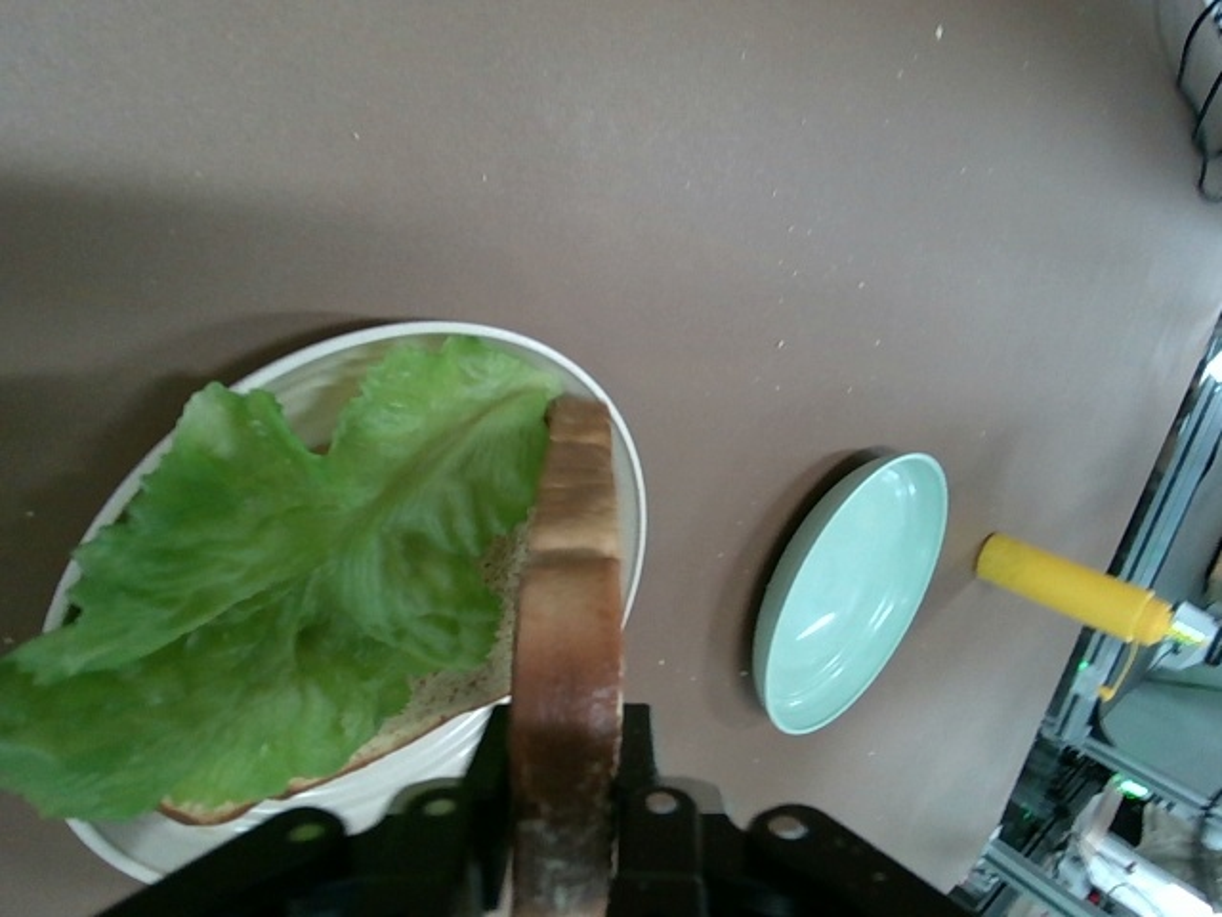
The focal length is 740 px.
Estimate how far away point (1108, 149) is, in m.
0.58
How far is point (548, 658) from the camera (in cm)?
11.6
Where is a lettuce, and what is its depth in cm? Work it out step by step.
Position in the image: (285, 591)
Edge pixels: (120, 818), (478, 341)
Apparent size = √((478 − 120)² + (818 − 341)²) = 596 px
Physical size ≈ 15.8 cm
Distance from the camera = focal length × physical size / apparent size = 740 × 15.8 / 596 = 19.6 cm
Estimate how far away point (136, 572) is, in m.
0.17
